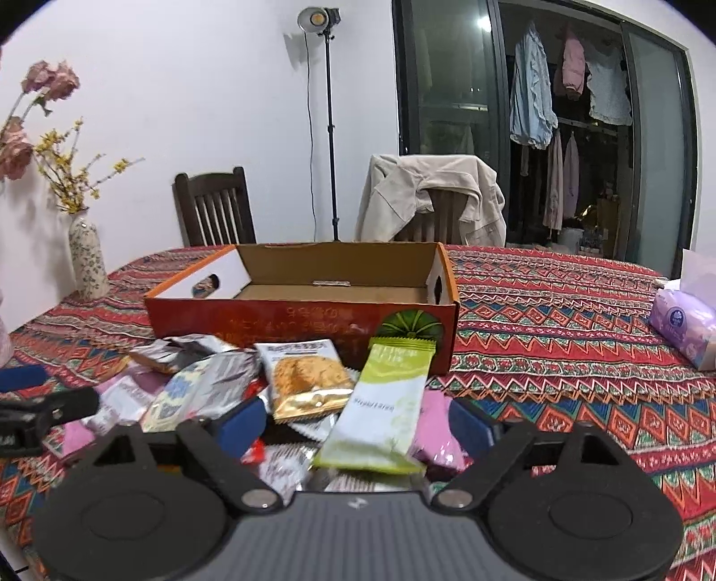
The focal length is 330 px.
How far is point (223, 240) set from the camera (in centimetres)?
114.1

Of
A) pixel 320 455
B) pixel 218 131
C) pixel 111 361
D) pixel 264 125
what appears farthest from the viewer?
pixel 264 125

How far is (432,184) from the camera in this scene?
1.15 m

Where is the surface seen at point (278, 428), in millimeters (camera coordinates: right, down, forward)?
(-54, 72, 213)

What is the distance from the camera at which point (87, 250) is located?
1.623ft

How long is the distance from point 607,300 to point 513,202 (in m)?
2.86

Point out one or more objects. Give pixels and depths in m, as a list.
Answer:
- pink wrapper (436,429): 0.209 m
- box (304,312): 0.285 m
- green snack packet (381,411): 0.185 m

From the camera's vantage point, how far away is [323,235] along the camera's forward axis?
6.482 feet

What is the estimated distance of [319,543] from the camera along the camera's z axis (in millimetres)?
45

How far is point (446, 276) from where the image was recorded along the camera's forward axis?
341 millimetres

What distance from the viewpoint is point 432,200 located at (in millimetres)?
1201

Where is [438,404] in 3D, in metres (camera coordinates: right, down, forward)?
(0.057, 0.058, 0.229)

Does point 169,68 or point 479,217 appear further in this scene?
point 479,217

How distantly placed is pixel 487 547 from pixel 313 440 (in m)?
0.17

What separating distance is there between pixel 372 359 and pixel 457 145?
2.11 metres

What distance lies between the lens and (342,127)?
170.5 cm

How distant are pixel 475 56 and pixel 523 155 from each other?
52.69 inches

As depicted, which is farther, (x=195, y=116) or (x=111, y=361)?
(x=195, y=116)
